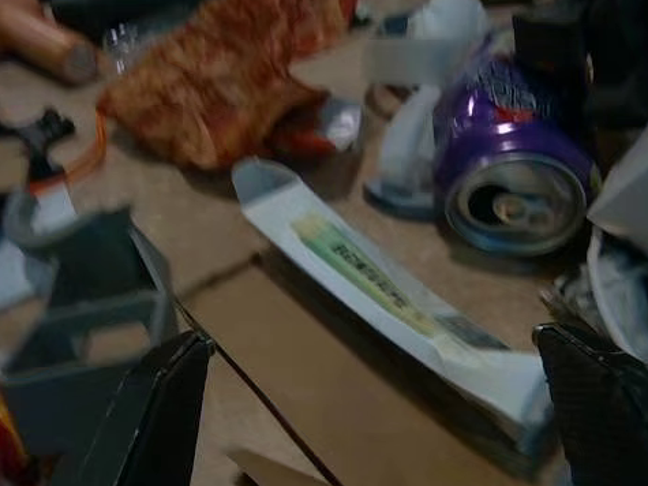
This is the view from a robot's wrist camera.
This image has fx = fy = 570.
A grasp on the purple can requires a jaw opening of about 8.1 centimeters.
From the lens, the purple can is about 21.5 centimeters away.
